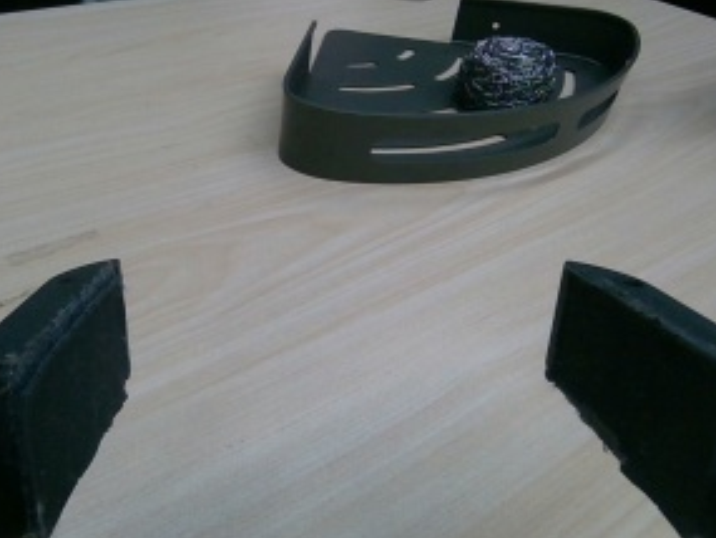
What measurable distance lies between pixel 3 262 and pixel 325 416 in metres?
0.154

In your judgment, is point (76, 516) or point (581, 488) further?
point (581, 488)

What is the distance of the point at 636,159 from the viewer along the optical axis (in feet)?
1.148

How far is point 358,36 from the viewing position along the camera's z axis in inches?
17.55

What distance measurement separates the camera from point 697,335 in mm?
76

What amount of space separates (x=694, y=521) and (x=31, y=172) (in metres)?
0.299

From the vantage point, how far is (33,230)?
0.237 m

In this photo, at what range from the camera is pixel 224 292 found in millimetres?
226

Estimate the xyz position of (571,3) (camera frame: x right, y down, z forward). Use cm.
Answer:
(21.1, -26.5, 56.6)

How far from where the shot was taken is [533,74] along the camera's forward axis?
0.343 meters

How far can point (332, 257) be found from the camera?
0.821 ft

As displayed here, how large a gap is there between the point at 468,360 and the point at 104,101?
0.270m

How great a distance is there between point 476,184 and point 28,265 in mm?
228

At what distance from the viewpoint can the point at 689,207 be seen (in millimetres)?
318

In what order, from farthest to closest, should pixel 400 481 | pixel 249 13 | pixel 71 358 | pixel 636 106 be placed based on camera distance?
pixel 249 13 → pixel 636 106 → pixel 400 481 → pixel 71 358

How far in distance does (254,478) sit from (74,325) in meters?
0.114

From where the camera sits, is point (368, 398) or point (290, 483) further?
point (368, 398)

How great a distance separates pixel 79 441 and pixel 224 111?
0.290 meters

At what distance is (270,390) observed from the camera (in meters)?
0.195

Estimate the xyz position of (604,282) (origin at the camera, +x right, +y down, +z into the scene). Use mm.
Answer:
(38, 2, 91)

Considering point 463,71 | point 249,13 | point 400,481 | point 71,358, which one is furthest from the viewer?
point 249,13

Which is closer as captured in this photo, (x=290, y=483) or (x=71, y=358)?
(x=71, y=358)

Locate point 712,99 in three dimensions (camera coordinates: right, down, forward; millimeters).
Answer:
(257, -125, 428)
